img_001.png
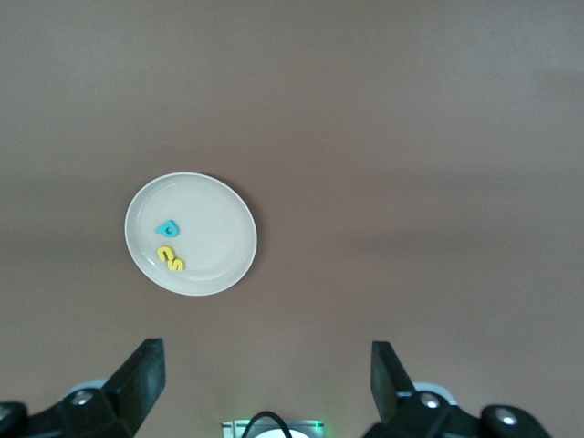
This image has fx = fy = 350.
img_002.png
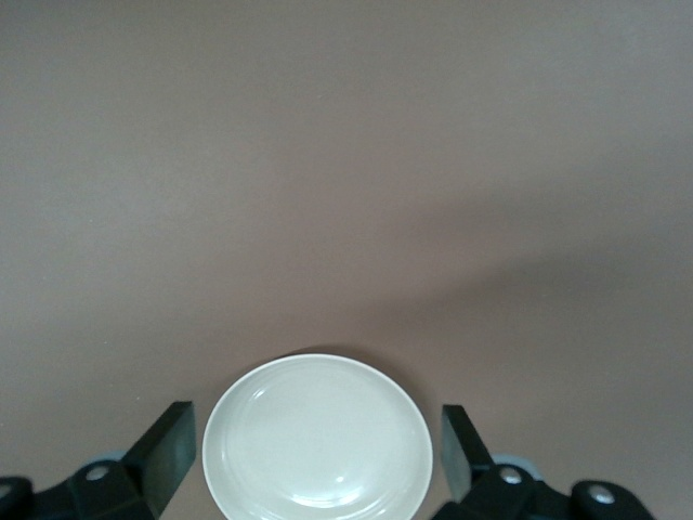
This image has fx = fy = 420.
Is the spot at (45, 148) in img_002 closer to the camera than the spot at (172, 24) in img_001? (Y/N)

Y

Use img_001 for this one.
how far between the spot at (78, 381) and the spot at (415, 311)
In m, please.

0.622 m

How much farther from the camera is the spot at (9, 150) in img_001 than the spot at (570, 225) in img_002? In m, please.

0.167 m

